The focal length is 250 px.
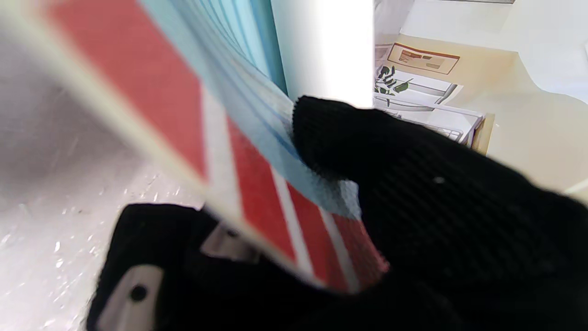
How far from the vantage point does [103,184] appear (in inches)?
4.81

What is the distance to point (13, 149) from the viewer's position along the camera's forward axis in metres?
0.089

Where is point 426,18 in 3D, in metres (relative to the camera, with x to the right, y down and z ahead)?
(0.398, -0.418, 0.697)

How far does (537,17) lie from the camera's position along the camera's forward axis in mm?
575

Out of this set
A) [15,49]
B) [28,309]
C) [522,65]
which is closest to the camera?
[15,49]

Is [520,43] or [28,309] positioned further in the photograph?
[520,43]

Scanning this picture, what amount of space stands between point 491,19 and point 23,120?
0.890 metres

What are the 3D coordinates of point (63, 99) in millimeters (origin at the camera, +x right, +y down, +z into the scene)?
(-86, -27, 97)

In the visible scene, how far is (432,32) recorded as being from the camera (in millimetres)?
689

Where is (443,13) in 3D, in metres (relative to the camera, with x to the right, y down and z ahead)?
(0.435, -0.420, 0.675)

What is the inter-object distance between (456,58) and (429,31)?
0.112m

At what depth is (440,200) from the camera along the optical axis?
54 millimetres

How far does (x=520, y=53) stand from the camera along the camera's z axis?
0.594 metres

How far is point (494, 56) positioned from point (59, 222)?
2.820ft

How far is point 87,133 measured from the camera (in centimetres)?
10.8

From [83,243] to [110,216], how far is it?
0.054 feet

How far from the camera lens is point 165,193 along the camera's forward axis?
15.7 centimetres

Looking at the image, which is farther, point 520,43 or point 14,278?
point 520,43

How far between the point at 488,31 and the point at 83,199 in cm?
87.4

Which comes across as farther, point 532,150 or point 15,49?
point 532,150

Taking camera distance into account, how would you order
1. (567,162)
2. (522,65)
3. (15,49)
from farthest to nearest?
(522,65) → (567,162) → (15,49)

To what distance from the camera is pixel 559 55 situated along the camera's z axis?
0.558m
